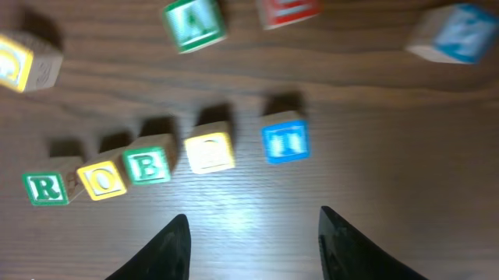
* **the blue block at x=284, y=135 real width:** 0.033 m.
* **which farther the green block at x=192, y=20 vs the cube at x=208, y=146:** The cube.
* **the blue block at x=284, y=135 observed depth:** 0.185 m.
